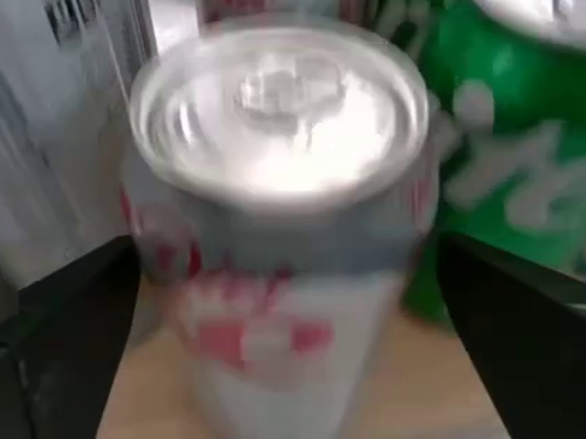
(1) How far is the silver-and-red can near 278,199 from the end of the gripper fingers, in centimeters? Number only.
Solution: 4.0
